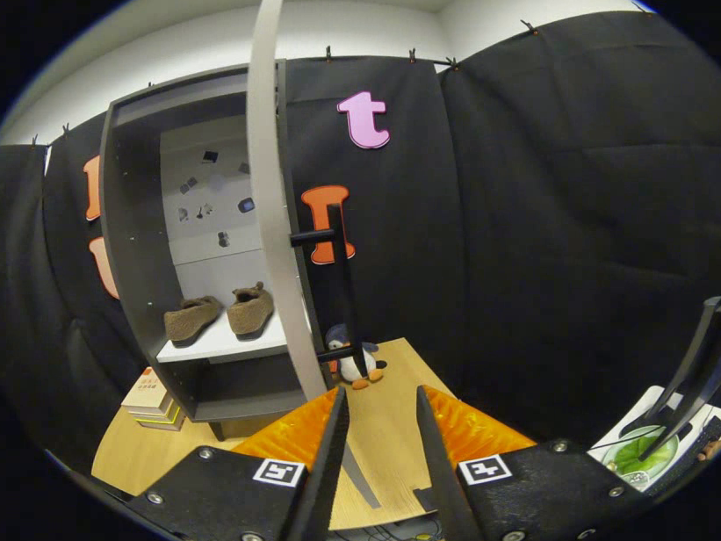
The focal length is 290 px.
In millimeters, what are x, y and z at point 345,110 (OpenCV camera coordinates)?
(-56, -574, 770)

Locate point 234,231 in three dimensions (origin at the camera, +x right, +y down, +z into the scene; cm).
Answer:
(-34.7, -12.2, 73.4)

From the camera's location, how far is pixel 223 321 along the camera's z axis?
2.142 ft

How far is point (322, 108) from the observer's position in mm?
752

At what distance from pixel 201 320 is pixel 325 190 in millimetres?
534

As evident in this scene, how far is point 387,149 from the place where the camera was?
2.748ft

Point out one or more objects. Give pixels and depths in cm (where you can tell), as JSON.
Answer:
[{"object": "penguin toy", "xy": [349, 371]}, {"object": "shoe cabinet", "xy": [136, 233], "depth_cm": 50.2}]

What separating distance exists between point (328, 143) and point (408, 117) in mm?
303

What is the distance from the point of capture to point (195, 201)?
0.684 metres

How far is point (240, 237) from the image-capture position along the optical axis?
74.1cm

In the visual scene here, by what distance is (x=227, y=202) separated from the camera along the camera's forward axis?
28.02 inches

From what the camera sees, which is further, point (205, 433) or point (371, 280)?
point (371, 280)

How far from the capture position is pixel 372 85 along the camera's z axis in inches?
30.27

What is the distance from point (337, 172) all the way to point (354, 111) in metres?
0.245

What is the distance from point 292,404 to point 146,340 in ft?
1.203

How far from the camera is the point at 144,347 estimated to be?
0.444 m

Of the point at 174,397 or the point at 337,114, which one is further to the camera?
the point at 337,114

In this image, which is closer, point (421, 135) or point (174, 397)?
point (174, 397)
